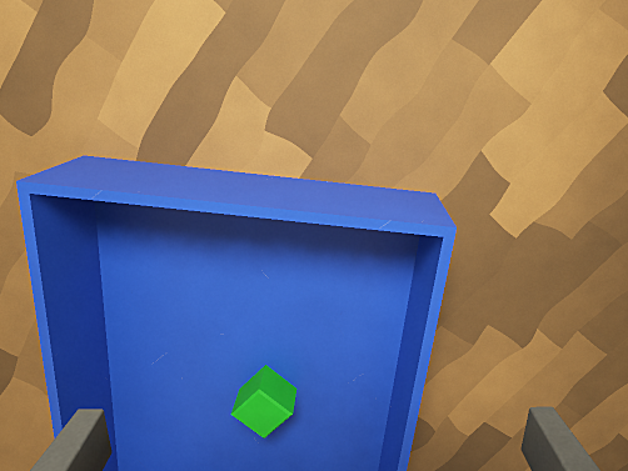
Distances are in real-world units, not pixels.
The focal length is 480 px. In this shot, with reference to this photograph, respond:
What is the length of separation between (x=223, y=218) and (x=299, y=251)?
51mm

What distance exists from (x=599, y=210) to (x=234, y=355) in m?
0.255

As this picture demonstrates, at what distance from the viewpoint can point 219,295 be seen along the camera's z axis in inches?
12.58

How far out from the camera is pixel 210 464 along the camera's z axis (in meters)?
0.372

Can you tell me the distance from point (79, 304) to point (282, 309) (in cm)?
12.2

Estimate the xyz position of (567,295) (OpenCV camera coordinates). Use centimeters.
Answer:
(16.6, 3.9, 30.5)

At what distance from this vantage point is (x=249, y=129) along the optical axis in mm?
283

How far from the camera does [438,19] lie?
255 mm

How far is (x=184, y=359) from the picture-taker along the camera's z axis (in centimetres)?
33.9

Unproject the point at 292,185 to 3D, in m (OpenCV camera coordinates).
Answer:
(-0.012, -0.028, 0.274)

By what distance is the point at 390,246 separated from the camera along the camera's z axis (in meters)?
0.299

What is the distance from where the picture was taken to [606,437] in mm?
343

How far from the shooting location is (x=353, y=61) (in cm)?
26.6
